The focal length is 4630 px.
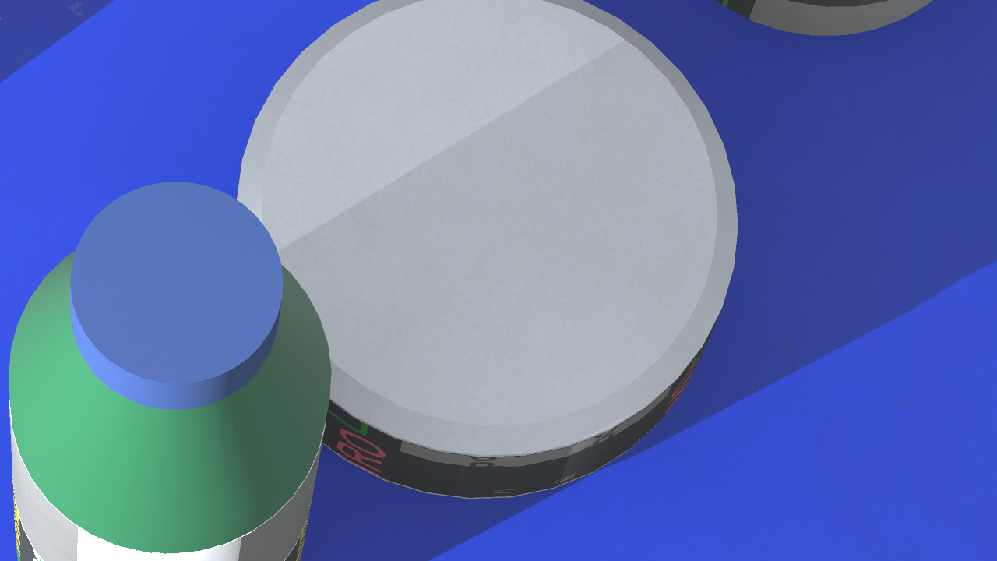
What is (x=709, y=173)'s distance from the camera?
0.78 meters

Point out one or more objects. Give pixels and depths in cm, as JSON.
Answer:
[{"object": "bottle", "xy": [167, 390], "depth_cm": 65.2}]

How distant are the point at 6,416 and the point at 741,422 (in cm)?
12.7

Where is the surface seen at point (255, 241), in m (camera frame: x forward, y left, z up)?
(0.656, 0.034, 0.006)

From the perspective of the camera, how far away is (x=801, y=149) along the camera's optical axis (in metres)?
0.82

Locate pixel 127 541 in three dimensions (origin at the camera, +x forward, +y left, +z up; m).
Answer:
(0.697, 0.056, -0.039)

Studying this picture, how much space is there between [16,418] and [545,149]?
12.8cm

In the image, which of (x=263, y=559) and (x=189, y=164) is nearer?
(x=263, y=559)

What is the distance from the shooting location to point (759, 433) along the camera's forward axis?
0.81m

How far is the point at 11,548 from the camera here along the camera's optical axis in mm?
788

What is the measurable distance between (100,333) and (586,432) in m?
0.14

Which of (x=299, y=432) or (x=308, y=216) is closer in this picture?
(x=299, y=432)

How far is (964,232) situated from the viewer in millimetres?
821

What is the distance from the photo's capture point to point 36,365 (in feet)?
2.24

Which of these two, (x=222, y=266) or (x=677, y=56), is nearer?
(x=222, y=266)

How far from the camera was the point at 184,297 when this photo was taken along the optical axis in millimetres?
653

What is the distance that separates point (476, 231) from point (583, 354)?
0.091ft

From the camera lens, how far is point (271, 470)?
687 millimetres
